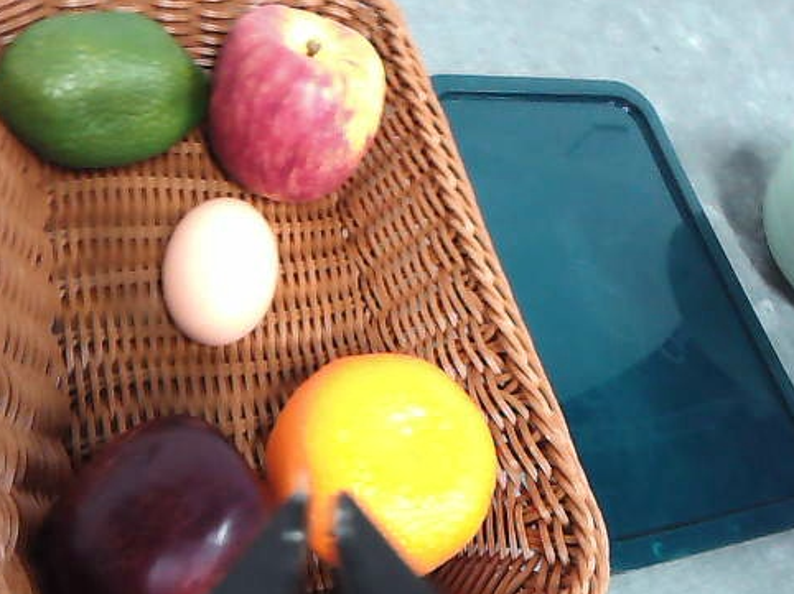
The orange fruit at (381,428) lies at roughly 23.6 centimetres from the camera.
Looking through the camera, the apple at (297,83) is about 28.2 centimetres away.
To fit around the apple at (297,83), the fingers should spread 6.8 centimetres.
The camera is separated from the green fruit at (96,89) by 27.7 centimetres.
Edge to edge, the egg spans 4.3 centimetres.
